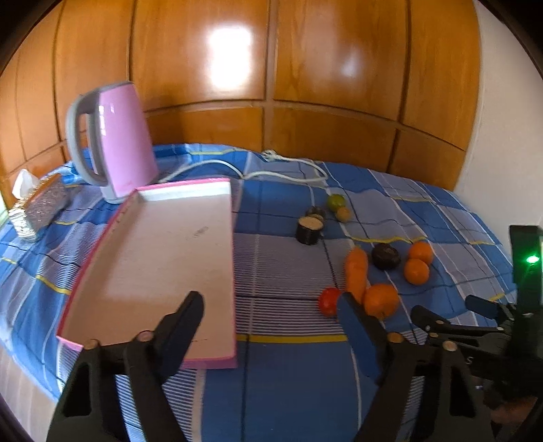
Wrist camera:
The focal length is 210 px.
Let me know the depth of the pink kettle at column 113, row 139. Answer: The pink kettle at column 113, row 139 sits about 26.3 centimeters away.
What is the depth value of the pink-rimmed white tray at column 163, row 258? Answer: 23.0 centimeters.
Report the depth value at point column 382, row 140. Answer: Around 49.2 centimeters.
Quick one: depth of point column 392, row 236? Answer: I'd say 30.1 centimeters.
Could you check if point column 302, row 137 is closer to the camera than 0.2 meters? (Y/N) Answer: N
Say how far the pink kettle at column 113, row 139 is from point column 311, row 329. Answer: Just about 41.6 centimeters.
